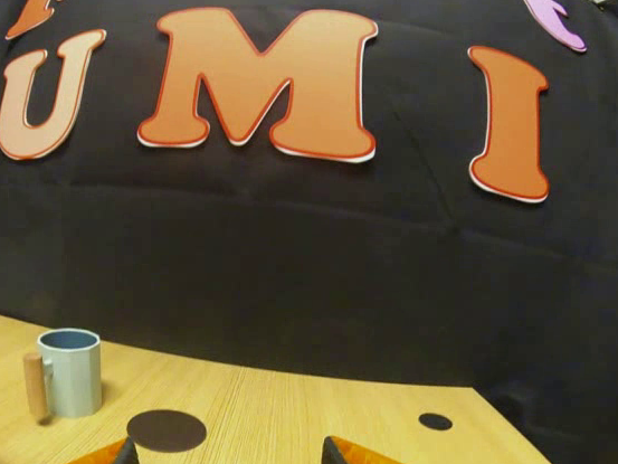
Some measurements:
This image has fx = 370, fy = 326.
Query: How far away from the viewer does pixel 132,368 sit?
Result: around 45.1 centimetres
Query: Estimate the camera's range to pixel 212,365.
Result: around 51.8 centimetres
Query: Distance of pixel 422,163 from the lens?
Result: around 49.8 centimetres
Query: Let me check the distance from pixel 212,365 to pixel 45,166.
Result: around 52.3 centimetres
